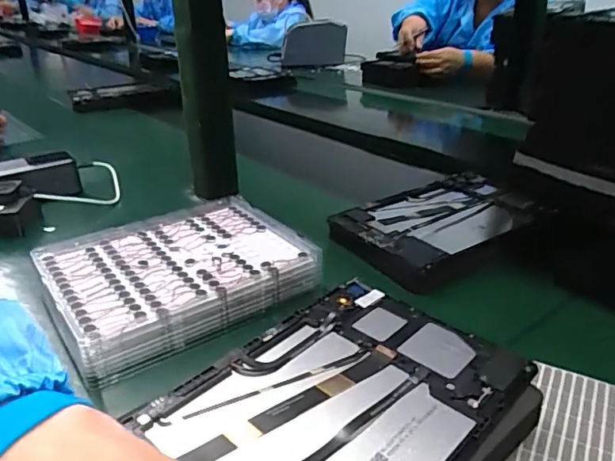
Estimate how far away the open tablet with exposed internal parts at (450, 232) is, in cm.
60.3
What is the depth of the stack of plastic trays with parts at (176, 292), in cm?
48.5
